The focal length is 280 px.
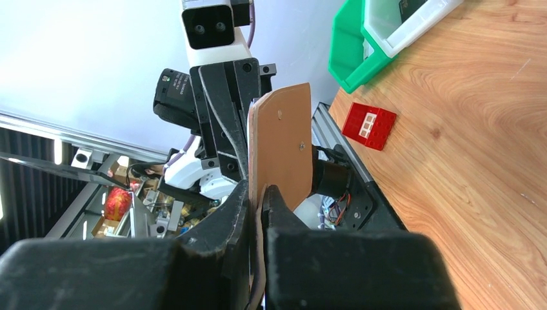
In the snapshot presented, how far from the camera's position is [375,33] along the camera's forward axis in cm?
43.8

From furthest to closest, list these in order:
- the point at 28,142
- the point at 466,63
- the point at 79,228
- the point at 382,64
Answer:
the point at 79,228, the point at 28,142, the point at 382,64, the point at 466,63

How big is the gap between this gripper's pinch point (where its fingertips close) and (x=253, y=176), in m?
0.03

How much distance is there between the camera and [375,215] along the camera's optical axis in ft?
1.38

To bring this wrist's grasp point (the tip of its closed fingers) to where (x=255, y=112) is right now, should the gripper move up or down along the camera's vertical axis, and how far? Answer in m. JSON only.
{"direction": "up", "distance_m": 0.036}

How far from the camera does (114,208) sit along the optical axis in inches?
158.15

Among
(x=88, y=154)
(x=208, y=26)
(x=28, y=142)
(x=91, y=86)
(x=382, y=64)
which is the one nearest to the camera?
(x=208, y=26)

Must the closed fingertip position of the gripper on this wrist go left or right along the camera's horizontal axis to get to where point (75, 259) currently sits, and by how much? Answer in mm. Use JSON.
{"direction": "left", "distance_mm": 17}

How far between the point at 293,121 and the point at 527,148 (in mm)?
235

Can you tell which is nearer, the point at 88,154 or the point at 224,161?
the point at 224,161

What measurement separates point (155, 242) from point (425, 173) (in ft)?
1.25

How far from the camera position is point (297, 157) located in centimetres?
17.1

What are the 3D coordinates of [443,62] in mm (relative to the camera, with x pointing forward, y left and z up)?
(371, -234, 123)

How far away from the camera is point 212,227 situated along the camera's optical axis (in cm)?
8.7

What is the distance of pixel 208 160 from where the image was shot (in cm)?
26.5

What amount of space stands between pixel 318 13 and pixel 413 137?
1.305 ft

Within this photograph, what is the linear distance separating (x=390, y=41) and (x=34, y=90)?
32.19 inches

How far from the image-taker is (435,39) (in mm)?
399

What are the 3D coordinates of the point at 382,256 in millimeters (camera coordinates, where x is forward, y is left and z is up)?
(32, -13, -12)

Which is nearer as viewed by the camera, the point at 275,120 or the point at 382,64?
the point at 275,120

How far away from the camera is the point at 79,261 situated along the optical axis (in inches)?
1.26

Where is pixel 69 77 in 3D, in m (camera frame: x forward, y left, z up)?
(0.674, 0.496, 0.186)

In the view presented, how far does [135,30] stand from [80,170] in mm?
378

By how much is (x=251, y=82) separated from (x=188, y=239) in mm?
179

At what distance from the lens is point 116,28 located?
0.62m

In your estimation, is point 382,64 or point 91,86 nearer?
point 382,64

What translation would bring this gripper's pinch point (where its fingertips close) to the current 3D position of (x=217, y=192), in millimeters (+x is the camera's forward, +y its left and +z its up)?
(413, 103, -62)
